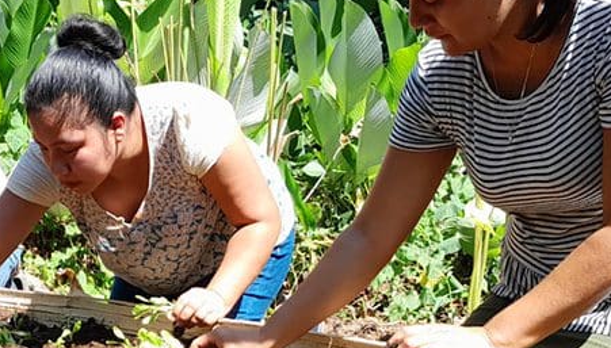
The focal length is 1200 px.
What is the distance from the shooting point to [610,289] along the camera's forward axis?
6.23 ft

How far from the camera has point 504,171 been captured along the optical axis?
2.08 m

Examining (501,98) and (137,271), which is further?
(137,271)

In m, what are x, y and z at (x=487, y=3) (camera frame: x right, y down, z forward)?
(0.27, -0.25, 1.83)

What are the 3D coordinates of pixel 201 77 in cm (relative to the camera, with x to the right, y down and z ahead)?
(-38, -35, 438)

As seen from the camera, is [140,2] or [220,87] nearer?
[220,87]

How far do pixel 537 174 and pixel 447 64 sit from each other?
247 mm

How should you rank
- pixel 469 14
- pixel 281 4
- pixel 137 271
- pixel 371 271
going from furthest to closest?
pixel 281 4, pixel 137 271, pixel 371 271, pixel 469 14

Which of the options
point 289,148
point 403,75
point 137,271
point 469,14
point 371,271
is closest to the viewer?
point 469,14

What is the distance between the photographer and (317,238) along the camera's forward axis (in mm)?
4364

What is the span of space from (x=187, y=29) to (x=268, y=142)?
51cm

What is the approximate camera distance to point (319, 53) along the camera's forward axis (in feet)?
15.0

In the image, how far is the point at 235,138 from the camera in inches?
101

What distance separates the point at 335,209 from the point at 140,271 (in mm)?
1906

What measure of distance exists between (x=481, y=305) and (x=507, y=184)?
36 centimetres

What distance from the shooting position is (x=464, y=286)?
4196 mm

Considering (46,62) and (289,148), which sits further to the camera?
(289,148)

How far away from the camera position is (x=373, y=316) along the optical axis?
4102mm

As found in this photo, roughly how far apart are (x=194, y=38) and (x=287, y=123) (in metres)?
0.60

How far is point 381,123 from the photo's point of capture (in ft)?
13.4

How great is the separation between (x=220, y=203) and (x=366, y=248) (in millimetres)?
510

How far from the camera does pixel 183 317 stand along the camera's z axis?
2.36 metres

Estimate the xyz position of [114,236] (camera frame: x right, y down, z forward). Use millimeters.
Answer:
(-439, 143, 2734)
